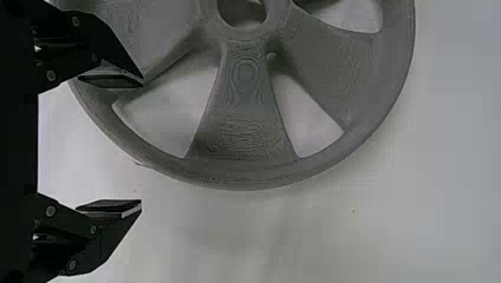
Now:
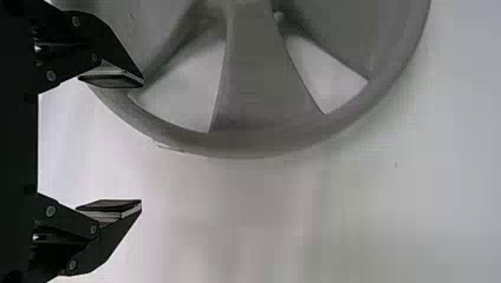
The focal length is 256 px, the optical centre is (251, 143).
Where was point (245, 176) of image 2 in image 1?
[214, 202]
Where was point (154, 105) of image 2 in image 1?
[136, 119]
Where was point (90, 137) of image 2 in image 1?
[66, 139]
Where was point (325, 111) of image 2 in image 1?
[300, 155]
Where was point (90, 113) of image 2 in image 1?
[70, 116]
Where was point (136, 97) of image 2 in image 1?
[120, 108]
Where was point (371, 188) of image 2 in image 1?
[329, 230]
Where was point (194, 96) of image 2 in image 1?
[178, 116]
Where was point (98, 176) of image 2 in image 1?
[69, 180]
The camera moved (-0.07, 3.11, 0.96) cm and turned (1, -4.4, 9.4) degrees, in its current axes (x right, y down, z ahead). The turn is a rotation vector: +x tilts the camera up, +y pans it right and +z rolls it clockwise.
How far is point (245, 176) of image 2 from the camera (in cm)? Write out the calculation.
In image 1: (214, 202)
Lens distortion: small
With the camera's turn undone = (214, 202) rotated by (-1, 4.4, -9.4) degrees = (244, 210)
Disparity in y = 210 - 176 = 34 px
Pixels from centre = 210 - 143 = 67 px
Depth = (focal length * move down - pixels from centre * move ahead) / disparity = (256 * 3.11 - 67 * 0.96) / 34 = (796.16 - 64.32) / 34 = 731.84 / 34 = 21.5 cm
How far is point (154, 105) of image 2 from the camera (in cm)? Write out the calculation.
In image 1: (136, 119)
Lens distortion: small
With the camera's turn undone = (136, 119) rotated by (-1, 4.4, -9.4) degrees = (157, 141)
Disparity in y = 141 - 105 = 36 px
Pixels from centre = 141 - 143 = -2 px
Depth = (focal length * move down - pixels from centre * move ahead) / disparity = (256 * 3.11 - (-2) * 0.96) / 36 = (796.16 - (-1.92)) / 36 = 798.08 / 36 = 22.2 cm
